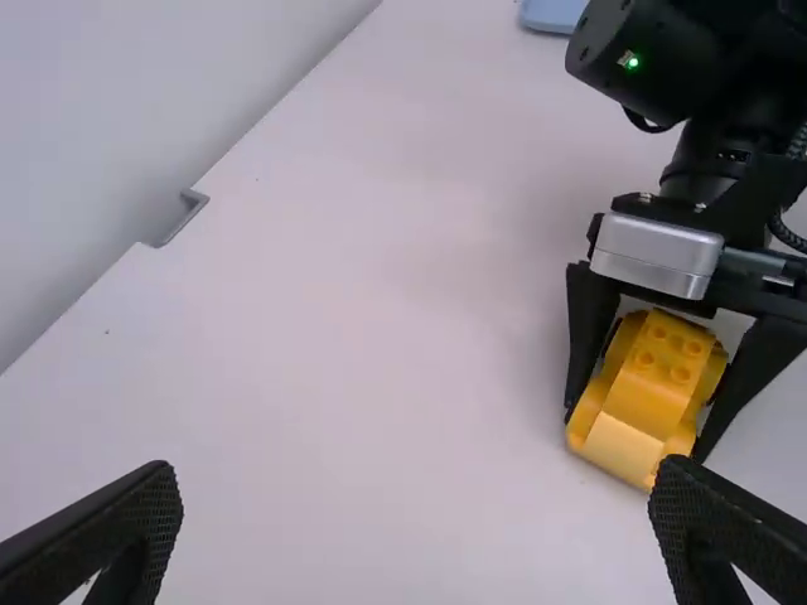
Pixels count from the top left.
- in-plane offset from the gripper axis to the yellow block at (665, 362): 117mm right; 52mm down
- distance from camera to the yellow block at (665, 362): 230mm
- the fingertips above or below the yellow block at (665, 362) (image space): below
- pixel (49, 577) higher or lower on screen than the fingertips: lower
